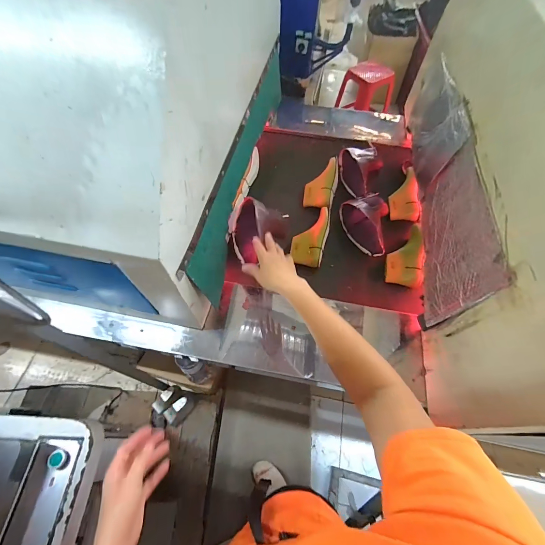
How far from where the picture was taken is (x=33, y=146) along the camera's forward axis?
1.420 ft

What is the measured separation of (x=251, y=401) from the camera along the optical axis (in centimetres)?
131.6

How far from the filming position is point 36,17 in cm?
38.5

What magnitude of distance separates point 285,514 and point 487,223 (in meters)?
0.647

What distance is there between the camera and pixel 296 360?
4.717 feet

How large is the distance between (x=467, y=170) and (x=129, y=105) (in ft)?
2.376

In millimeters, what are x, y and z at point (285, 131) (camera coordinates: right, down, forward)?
(55, -605, 1220)

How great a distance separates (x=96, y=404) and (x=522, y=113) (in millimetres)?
1694

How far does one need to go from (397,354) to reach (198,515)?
3.196ft

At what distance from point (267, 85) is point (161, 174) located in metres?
0.777

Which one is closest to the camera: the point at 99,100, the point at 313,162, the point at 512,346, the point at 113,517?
the point at 113,517

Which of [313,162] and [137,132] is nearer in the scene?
[137,132]

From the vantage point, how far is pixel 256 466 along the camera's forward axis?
1172 millimetres

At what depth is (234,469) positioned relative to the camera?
1188mm

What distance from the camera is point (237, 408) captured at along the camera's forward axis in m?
1.294

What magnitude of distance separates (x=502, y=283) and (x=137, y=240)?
0.634m

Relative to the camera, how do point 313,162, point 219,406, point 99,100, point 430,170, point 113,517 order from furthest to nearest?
point 219,406 > point 313,162 > point 430,170 > point 99,100 > point 113,517

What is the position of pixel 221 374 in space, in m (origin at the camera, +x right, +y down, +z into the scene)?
(-0.250, 0.501, 1.386)

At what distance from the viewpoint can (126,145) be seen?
0.423 meters

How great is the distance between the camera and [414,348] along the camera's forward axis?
0.786m

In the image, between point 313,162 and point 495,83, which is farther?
point 313,162

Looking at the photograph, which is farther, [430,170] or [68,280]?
[430,170]

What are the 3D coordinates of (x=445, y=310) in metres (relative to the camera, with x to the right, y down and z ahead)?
(0.393, 0.086, 0.646)
